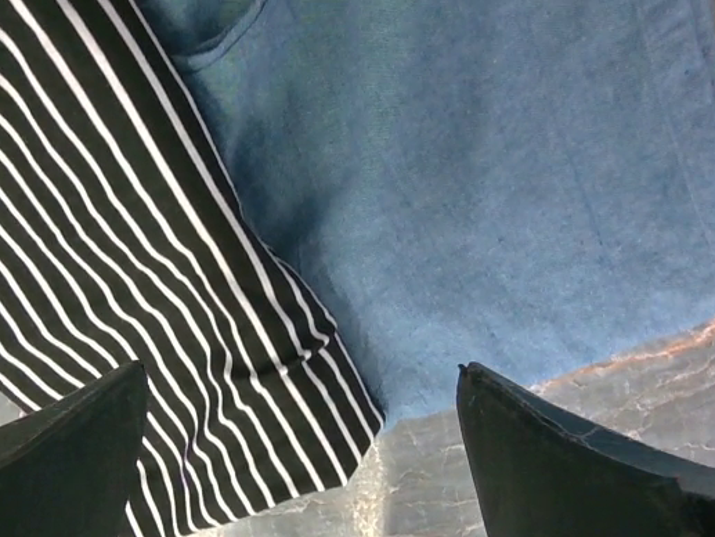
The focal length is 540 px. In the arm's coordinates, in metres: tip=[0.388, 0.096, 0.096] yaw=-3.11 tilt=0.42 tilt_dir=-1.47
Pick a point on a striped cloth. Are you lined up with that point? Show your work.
Striped cloth: pixel (73, 222)
Going straight down, the gripper lands at: (304, 304)
Gap right in the picture ~ -0.079 m
Gap up in the picture ~ 0.029 m
Picture right, in the arm's axes = (cos(yaw), sin(yaw)) = (cos(-3.11), sin(-3.11)) = (-1.000, -0.032)
Picture up, in the arm's axes = (-sin(yaw), cos(yaw)) = (0.032, -1.000)
Move = gap right * picture right + gap up * picture up = -0.079 * (-1.000, -0.032) + 0.029 * (0.032, -1.000) = (0.080, -0.026) m
New position = tip + move = (0.388, 0.096) + (0.080, -0.026) = (0.468, 0.070) m
Length of the move = sqrt(0.080**2 + (-0.026)**2) = 0.084 m
Lined up (within 0.02 m)? 0.084 >= 0.02, so no
